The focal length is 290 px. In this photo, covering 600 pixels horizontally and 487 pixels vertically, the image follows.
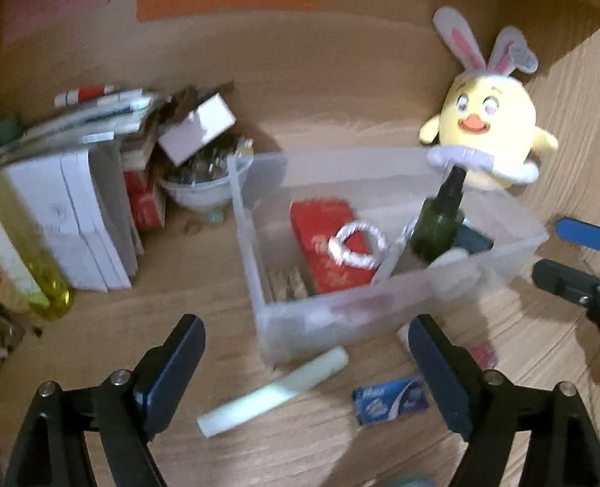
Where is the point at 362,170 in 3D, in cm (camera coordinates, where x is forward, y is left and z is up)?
(28.7, -6.4, 7.5)

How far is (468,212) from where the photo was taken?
0.294 m

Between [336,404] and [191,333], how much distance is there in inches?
4.84

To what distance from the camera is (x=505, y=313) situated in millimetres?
220

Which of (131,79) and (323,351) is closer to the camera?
(323,351)

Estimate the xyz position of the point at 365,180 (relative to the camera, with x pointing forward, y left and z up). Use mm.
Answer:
(298, -70, 67)

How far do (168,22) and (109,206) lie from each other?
20.8cm

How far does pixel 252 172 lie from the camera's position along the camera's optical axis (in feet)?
0.831

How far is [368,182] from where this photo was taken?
30.1 centimetres

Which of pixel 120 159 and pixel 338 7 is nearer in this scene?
pixel 120 159

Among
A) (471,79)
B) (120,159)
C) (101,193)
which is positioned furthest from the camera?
(471,79)

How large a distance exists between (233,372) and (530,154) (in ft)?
1.631

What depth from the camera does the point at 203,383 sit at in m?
0.176

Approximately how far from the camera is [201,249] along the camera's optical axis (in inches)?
10.60

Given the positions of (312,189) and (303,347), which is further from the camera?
(312,189)

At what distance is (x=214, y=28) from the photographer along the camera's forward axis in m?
0.241

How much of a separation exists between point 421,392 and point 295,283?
125mm

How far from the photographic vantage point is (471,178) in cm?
27.8

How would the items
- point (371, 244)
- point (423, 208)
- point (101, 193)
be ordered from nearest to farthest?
1. point (101, 193)
2. point (423, 208)
3. point (371, 244)

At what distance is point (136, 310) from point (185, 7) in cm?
30.7

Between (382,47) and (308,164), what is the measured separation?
217 mm

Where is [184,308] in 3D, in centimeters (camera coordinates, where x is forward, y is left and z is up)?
(22.0, 9.5, -5.3)

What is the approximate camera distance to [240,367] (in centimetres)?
18.7
